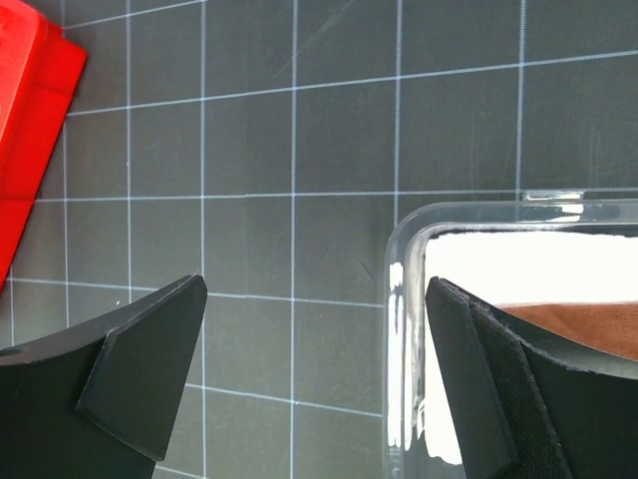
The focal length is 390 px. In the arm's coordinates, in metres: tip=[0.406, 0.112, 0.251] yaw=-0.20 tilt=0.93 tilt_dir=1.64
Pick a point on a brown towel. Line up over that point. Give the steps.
Brown towel: pixel (605, 328)
Where the gripper would land: (397, 260)
Offset right in the picture: about 0.158 m
Offset up in the picture: about -0.045 m
Picture right, in the arm's axes = (cos(yaw), sin(yaw)) = (cos(-0.20), sin(-0.20)) = (0.980, -0.199)
Picture up, in the arm's axes = (-sin(yaw), cos(yaw)) = (0.199, 0.980)
Move = offset right * picture right + offset up * picture up = 0.158 * (0.980, -0.199) + (-0.045) * (0.199, 0.980) = (0.146, -0.076) m
New position = tip + move = (0.406, 0.112) + (0.146, -0.076) = (0.552, 0.036) m
Distance to move = sqrt(0.146^2 + (-0.076)^2) = 0.165 m
Lined up to begin with (within 0.02 m)? 0.165 >= 0.02, so no
